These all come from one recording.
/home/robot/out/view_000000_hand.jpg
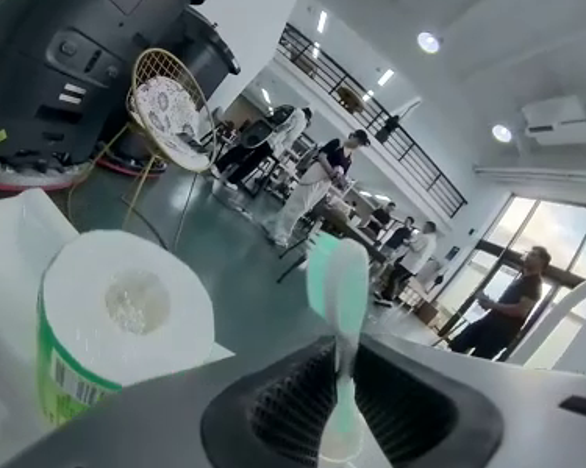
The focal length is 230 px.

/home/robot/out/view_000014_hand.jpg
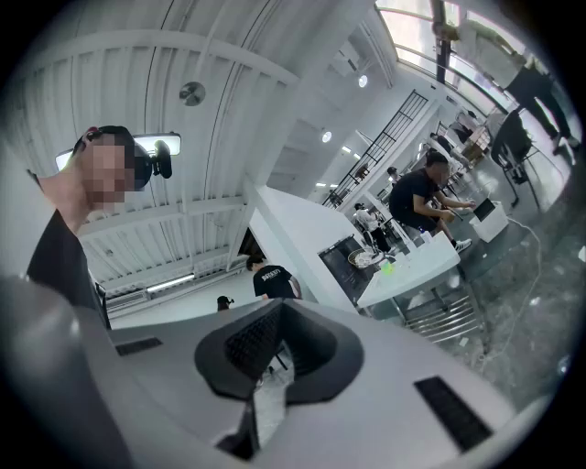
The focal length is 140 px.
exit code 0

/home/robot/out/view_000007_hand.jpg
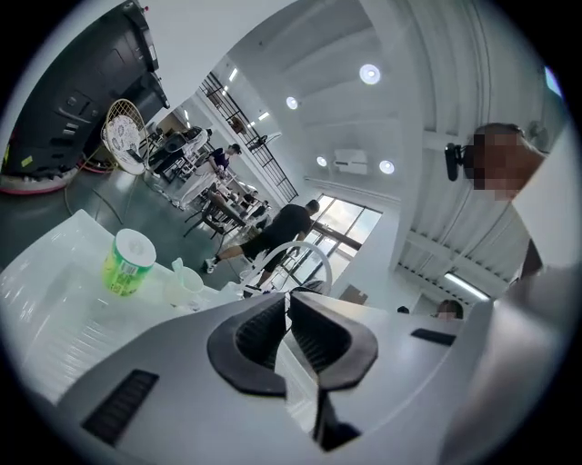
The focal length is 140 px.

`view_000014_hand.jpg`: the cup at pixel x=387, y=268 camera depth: 0.96 m
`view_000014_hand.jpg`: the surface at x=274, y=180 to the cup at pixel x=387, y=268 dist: 7.08 m
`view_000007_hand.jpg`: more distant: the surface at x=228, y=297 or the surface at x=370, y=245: the surface at x=370, y=245
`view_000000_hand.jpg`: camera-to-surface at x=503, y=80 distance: 3.30 m
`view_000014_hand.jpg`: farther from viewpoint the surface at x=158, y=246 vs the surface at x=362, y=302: the surface at x=158, y=246
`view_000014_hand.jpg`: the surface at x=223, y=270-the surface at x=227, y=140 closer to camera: the surface at x=227, y=140
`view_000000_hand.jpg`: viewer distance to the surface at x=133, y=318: 0.09 m
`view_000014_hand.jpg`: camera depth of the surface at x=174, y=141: 0.83 m
